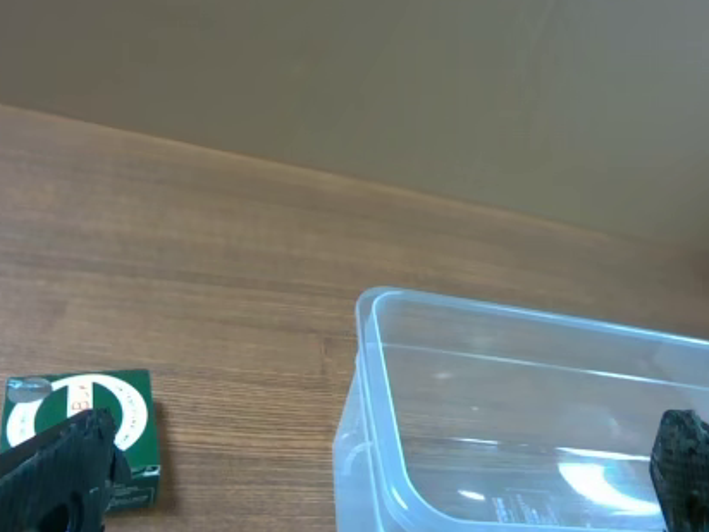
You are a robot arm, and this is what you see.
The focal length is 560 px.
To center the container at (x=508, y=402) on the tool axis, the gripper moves 0.073 m to the right and 0.164 m down.
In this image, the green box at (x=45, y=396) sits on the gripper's left.
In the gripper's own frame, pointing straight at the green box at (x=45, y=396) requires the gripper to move down.
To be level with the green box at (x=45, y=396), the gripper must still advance 0.126 m.
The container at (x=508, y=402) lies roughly 0.261 m from the fingertips.
